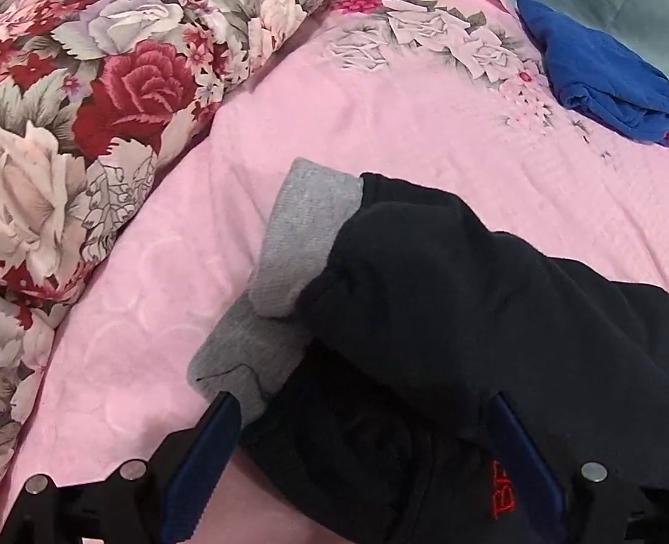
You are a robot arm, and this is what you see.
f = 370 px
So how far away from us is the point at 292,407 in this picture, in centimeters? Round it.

approximately 14 cm

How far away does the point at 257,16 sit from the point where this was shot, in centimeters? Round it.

approximately 22 cm

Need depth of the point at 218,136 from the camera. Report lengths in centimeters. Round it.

approximately 22 cm

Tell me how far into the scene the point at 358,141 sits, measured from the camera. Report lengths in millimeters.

approximately 243 mm

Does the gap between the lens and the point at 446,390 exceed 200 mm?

no

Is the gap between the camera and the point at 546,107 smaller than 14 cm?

no

